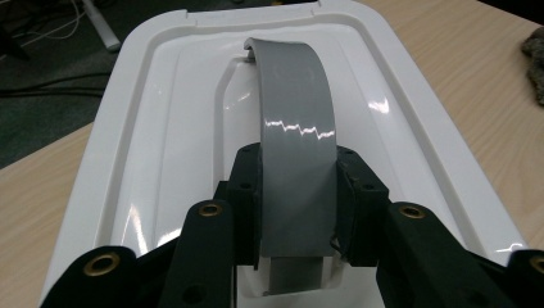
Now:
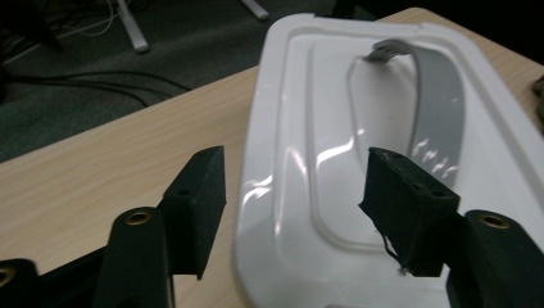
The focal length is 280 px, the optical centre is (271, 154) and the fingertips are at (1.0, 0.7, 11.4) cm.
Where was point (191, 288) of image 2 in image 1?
out of view
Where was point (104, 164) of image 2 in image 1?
[45, 194]
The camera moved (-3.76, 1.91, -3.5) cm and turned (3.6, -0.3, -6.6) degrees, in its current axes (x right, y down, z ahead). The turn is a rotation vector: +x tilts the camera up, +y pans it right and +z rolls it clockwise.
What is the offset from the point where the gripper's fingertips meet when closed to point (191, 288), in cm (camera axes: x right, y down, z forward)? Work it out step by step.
In image 1: out of view, so can't triangulate
Depth ≈ 22.9 cm
Right of the camera ≈ -6.6 cm
Down from the camera ≈ 11.1 cm
Offset = (right, down, depth) - fingertips = (-6.6, 11.1, 22.9) - (1.0, 0.7, 11.4) = (-7.6, 10.4, 11.5) cm
If I closed now, would that point be between the fingertips? no
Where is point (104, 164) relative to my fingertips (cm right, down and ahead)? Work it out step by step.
In image 1: (45, 194)
Lens distortion: small
Without the rotation = (45, 194) rotated by (-3.6, 0.3, 6.6) degrees = (41, 185)
Parallax in x = 41 - 104 = -63 px
Pixels from centre = 41 - 271 = -230 px
Depth = (focal length × move right - pixels from centre × move ahead) / parallax = (280 × (-3.76) - (-230) × (-3.5)) / (-63) = (-1052.8 - 805) / (-63) = -1857.8 / (-63) = 29.5 cm
Right of the camera ≈ -17.8 cm
Down from the camera ≈ 1.1 cm
Offset = (right, down, depth) - fingertips = (-17.8, 1.1, 29.5) - (1.0, 0.7, 11.4) = (-18.8, 0.4, 18.1) cm
If I closed now, would that point be between the fingertips? no
